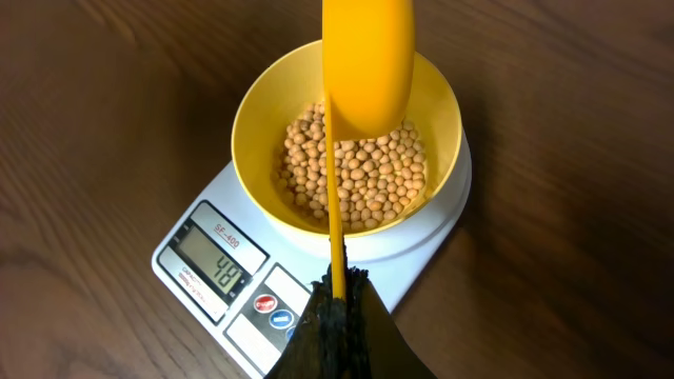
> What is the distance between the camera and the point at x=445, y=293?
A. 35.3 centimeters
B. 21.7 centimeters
B. 21.7 centimeters
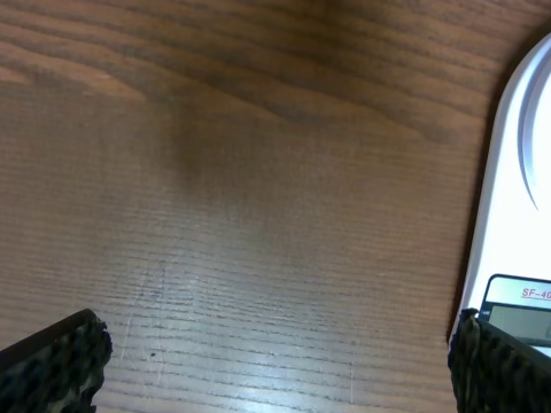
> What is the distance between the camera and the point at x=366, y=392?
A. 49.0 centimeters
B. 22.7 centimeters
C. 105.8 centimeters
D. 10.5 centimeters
B. 22.7 centimeters
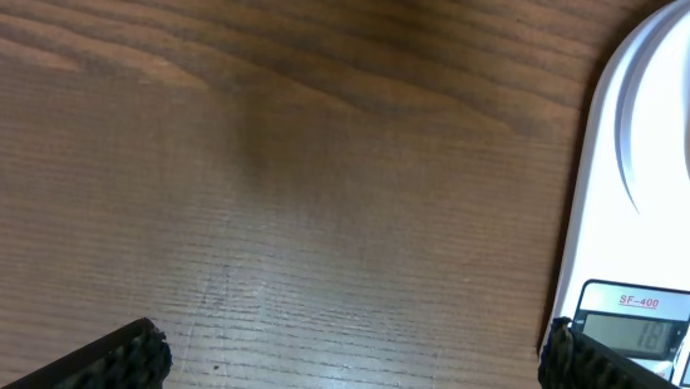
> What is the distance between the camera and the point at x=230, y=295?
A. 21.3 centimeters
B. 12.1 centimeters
A. 21.3 centimeters
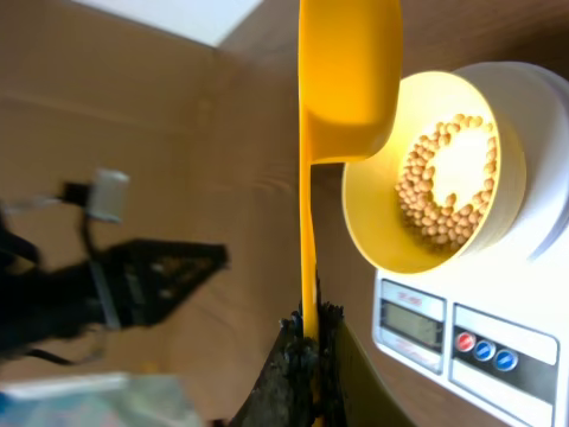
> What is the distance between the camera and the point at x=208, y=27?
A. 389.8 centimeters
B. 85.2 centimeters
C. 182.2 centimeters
B. 85.2 centimeters
